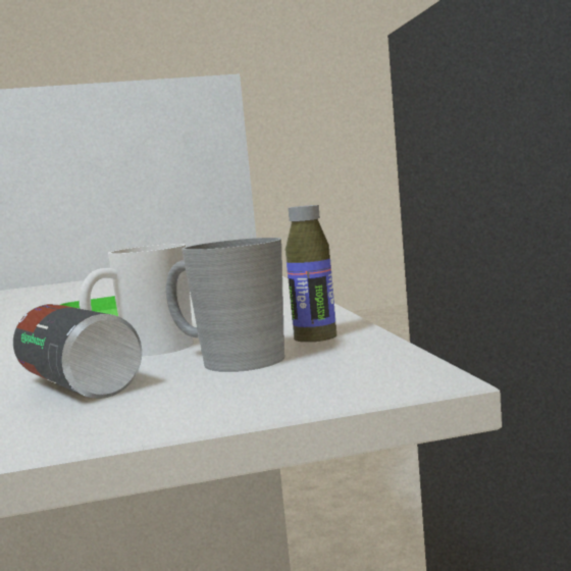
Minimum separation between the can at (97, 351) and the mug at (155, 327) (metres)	0.007
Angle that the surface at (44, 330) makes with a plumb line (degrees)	39
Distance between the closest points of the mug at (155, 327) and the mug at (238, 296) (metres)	0.018
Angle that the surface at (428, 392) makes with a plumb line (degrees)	90
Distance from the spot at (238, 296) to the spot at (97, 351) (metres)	0.119
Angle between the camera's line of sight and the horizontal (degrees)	8
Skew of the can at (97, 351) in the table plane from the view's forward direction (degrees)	39
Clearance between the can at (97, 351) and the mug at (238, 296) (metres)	0.055
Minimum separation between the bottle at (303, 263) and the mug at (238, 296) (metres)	0.032
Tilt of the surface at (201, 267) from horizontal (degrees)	86
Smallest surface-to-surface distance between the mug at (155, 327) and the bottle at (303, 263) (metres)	0.101
